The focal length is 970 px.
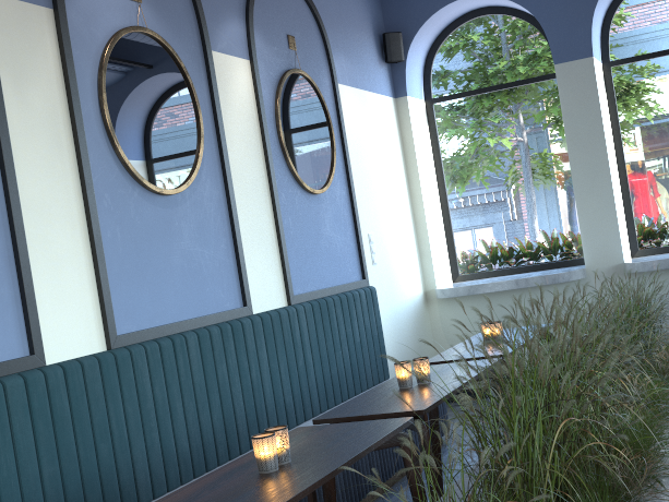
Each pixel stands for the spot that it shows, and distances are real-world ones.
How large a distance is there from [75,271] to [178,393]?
0.81m

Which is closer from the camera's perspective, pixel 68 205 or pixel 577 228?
pixel 68 205

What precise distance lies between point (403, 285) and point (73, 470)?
430cm

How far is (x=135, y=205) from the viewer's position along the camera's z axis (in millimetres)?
4733

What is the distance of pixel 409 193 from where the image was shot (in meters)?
8.37

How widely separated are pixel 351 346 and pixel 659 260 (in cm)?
254

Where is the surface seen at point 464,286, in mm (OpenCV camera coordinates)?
(1070, 292, 7919)

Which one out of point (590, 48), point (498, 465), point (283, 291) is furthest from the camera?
point (590, 48)

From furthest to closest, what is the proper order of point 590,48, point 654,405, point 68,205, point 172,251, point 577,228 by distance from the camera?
1. point 577,228
2. point 590,48
3. point 172,251
4. point 68,205
5. point 654,405

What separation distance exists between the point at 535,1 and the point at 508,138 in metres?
1.24

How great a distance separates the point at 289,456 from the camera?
3226mm

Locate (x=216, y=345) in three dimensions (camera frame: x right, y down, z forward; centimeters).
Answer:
(-61, 49, 506)

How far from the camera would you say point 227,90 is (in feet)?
18.7

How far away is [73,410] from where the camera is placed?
4012 mm

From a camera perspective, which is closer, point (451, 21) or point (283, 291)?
point (283, 291)

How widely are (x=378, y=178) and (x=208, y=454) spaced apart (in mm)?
3430

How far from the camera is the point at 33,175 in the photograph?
412cm

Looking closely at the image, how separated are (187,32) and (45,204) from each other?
164 centimetres

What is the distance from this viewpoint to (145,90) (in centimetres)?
493

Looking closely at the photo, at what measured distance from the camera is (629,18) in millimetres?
8021

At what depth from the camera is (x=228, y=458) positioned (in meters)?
5.01

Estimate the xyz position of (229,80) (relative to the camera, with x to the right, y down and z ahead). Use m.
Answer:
(-0.61, -1.00, 5.75)

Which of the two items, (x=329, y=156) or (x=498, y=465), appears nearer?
(x=498, y=465)
